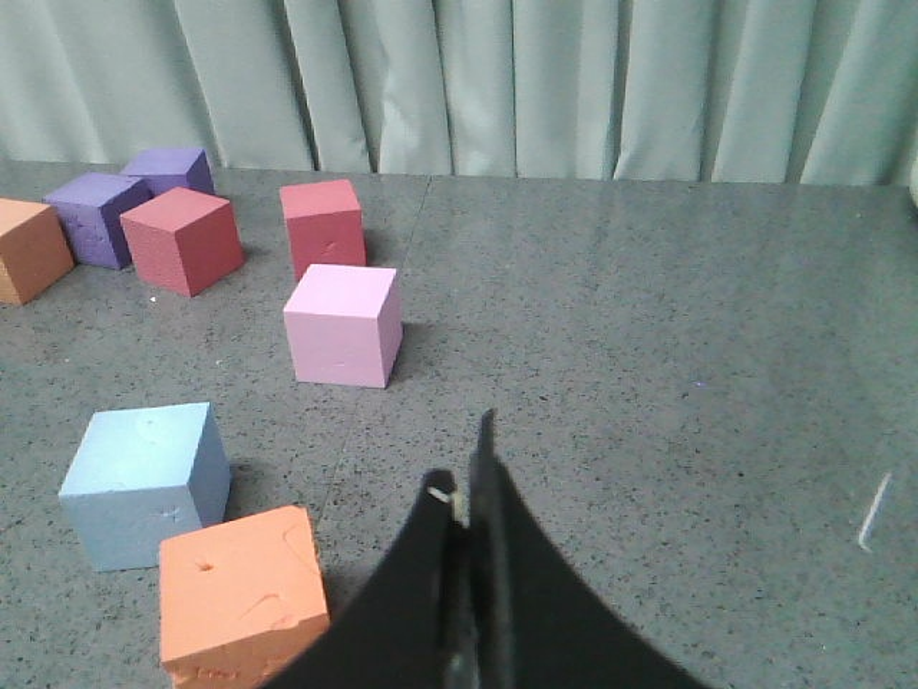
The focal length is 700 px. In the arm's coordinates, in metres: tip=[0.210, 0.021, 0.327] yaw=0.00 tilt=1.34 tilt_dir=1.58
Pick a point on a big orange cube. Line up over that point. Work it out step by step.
Big orange cube: at (244, 606)
Going straight down, the gripper lands: below the image
Error right in the image ~ -0.096 m
Error up in the image ~ 0.095 m
Image right, in the arm's axes = (cos(yaw), sin(yaw)) = (cos(0.00), sin(0.00)) = (1.000, 0.000)
Image up, in the arm's axes = (-sin(yaw), cos(yaw)) = (0.000, 1.000)
Move = error right * image right + error up * image up = -0.096 * (1.000, 0.000) + 0.095 * (0.000, 1.000) = (-0.096, 0.095) m
New position = tip + move = (0.210, 0.021) + (-0.096, 0.095) = (0.114, 0.116) m
Length of the move = sqrt((-0.096)**2 + 0.095**2) = 0.135 m
Already lined up (within 0.02 m)? 0.135 >= 0.02, so no
